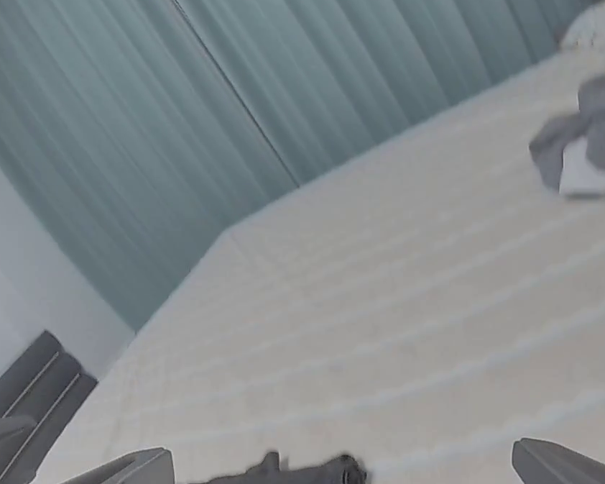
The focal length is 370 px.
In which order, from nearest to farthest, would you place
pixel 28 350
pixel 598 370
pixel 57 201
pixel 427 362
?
pixel 598 370 → pixel 427 362 → pixel 28 350 → pixel 57 201

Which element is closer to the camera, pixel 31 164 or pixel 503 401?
pixel 503 401

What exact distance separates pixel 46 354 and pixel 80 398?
33.5 cm

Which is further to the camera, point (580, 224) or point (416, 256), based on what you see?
point (416, 256)

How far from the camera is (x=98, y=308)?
235.7 centimetres

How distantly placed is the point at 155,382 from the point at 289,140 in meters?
1.272

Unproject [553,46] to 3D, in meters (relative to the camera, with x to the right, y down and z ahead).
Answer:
(1.056, -0.860, 1.297)

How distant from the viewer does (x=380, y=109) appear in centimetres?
155.1

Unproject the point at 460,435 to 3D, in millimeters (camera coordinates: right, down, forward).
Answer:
(124, 153, 257)

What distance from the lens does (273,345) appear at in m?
0.551

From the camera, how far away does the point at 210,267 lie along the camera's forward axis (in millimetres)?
1221

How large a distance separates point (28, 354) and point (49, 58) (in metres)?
1.653

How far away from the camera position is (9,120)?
6.361ft

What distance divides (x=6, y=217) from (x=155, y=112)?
126.7cm

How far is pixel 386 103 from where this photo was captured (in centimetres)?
153.5

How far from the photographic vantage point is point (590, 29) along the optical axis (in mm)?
857

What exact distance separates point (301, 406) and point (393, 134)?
1.411 m

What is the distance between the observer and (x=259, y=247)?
1076 mm

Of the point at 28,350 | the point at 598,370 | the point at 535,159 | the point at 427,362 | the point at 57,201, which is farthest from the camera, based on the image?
the point at 57,201

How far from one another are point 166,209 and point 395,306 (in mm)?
1793

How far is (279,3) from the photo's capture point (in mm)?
1436

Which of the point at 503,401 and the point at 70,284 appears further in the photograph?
the point at 70,284

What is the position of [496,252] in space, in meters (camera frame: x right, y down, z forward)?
(0.235, 0.011, 0.418)
